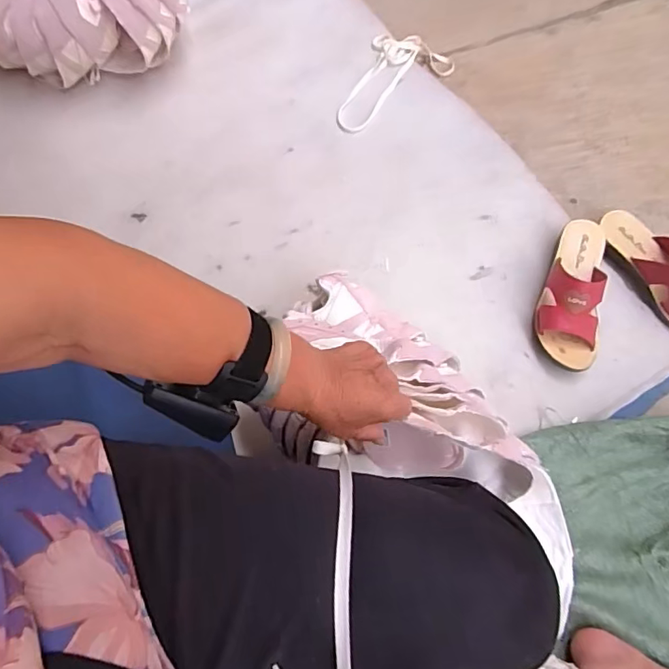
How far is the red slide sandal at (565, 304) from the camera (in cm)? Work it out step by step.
Opposite edges: (584, 219), (561, 367)
Physical size ≈ 21.4 cm
Size in the image = sqrt((584 - 561)^2 + (367 - 219)^2) = 150 px
Focal length ≈ 520 px
Distance from the camera = focal length * physical size / size in the image = 520 * 21.4 / 150 = 74.2 cm
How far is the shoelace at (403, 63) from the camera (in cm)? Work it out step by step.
Opposite edges: (337, 125), (447, 57)
Physical size ≈ 23.1 cm
Size in the image = sqrt((447 - 337)^2 + (125 - 57)^2) = 129 px
Distance from the camera = focal length * physical size / size in the image = 520 * 23.1 / 129 = 93.1 cm
